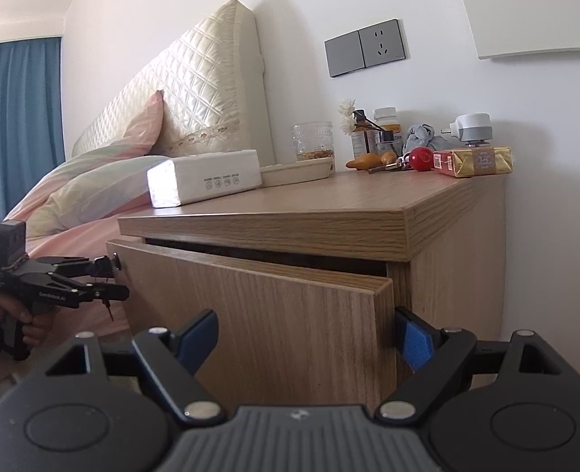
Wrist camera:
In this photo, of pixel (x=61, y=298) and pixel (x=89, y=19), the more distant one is pixel (x=89, y=19).
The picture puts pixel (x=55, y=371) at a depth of 6.3 cm.
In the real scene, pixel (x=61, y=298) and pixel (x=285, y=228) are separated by 28.1 cm, point to point.
